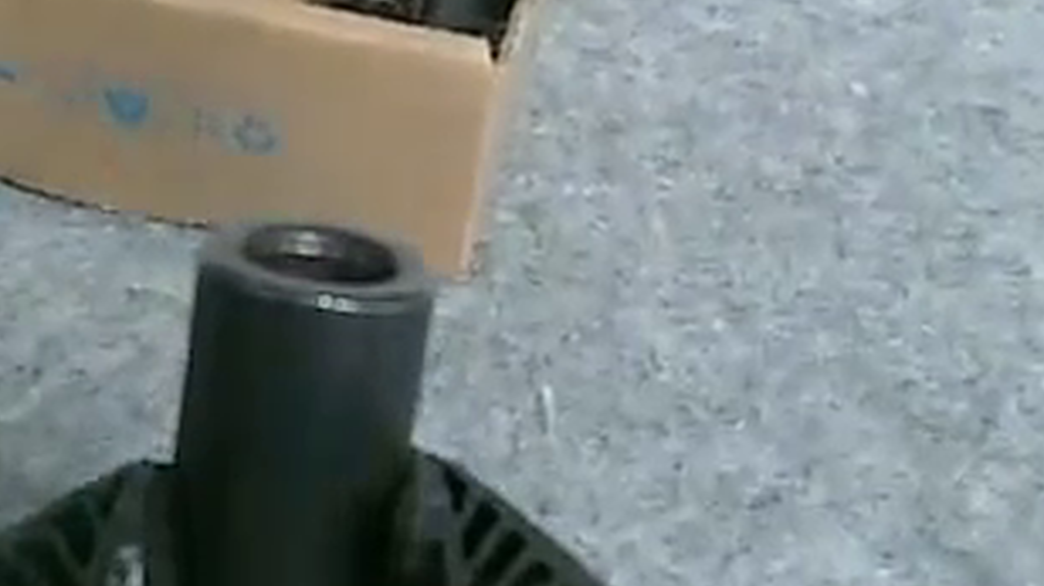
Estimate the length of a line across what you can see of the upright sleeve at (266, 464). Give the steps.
True span: about 1.9 cm
Opposite edges: (174, 452), (402, 483)
Span in pixels = sqrt((402 - 174)^2 + (483 - 452)^2) = 230 px
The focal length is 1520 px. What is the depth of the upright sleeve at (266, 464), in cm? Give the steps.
Distance = focal length * true span / span in pixels = 1520 * 1.9 / 230 = 12.6 cm
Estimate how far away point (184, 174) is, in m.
0.262
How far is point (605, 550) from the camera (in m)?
0.227
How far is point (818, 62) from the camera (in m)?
0.312
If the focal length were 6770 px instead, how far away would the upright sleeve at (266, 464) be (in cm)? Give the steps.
Distance = focal length * true span / span in pixels = 6770 * 1.9 / 230 = 55.9 cm
